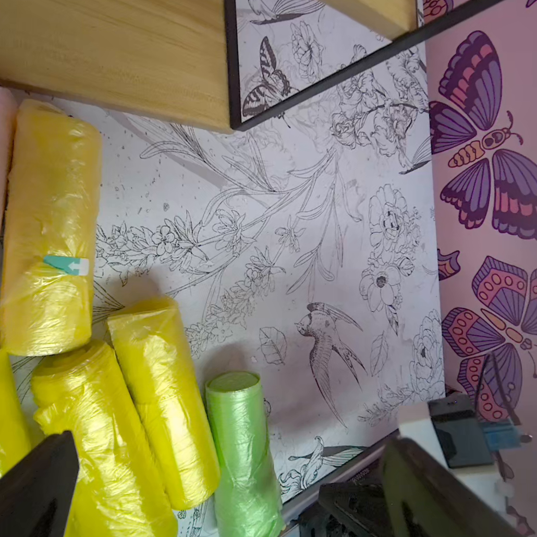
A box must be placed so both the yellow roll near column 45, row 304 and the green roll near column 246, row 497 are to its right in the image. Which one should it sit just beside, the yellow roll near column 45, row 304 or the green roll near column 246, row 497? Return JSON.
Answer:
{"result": "the yellow roll"}
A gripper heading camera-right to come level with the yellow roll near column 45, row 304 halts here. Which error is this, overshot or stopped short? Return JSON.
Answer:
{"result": "overshot"}
